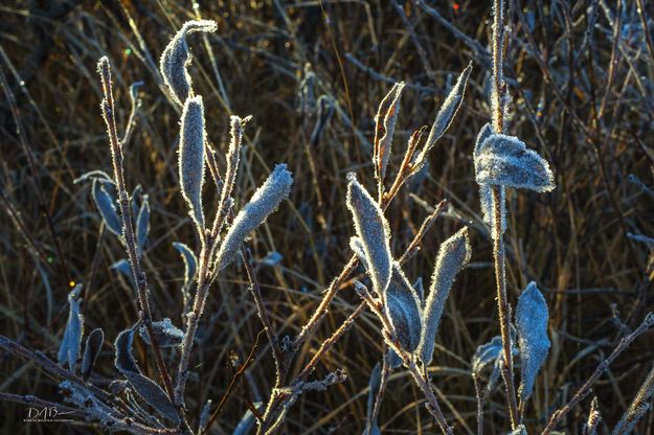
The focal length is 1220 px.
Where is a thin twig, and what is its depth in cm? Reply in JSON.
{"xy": [127, 221], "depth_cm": 39.0}
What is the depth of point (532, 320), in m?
0.419
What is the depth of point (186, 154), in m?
0.369
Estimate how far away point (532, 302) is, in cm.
42.3
